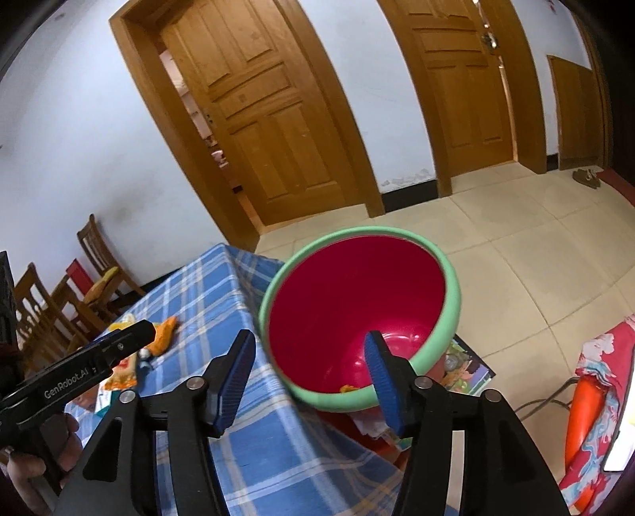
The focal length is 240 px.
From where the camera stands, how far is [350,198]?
5.050ft

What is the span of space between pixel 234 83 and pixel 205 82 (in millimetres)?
225

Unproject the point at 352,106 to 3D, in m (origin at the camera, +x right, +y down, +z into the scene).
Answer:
(0.197, -0.800, 0.989)

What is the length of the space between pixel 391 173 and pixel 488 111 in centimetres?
96.6

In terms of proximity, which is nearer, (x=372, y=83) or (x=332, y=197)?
(x=372, y=83)

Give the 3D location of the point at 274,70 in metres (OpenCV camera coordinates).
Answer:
(-0.213, -1.149, 1.043)

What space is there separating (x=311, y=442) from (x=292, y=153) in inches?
60.83

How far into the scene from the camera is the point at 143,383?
0.259 m

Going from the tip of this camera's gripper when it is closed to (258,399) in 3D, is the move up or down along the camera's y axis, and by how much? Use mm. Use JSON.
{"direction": "down", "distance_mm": 77}

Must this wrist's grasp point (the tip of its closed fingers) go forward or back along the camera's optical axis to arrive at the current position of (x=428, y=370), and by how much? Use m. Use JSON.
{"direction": "forward", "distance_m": 0.046}

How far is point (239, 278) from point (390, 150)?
1.116 m

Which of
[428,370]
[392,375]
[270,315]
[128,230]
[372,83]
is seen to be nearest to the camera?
[392,375]

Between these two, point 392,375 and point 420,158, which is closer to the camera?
point 392,375

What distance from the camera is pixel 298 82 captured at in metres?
1.076

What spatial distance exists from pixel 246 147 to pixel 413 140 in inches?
41.00

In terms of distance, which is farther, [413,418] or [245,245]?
[245,245]

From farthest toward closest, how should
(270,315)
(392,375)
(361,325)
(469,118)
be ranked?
(469,118), (361,325), (270,315), (392,375)

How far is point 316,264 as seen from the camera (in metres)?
0.371

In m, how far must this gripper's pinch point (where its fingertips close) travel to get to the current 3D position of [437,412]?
0.079

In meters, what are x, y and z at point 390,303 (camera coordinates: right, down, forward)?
(0.140, 0.057, 0.422)

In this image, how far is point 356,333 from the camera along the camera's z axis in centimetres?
46.3

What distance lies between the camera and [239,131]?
4.491ft

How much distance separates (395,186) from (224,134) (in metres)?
1.155

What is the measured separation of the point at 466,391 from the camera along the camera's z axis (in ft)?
1.112

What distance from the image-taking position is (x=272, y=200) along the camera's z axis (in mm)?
1690

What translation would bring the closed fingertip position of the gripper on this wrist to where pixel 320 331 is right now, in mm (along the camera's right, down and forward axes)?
(13, 66, 287)

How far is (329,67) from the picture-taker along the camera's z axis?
85.4 centimetres
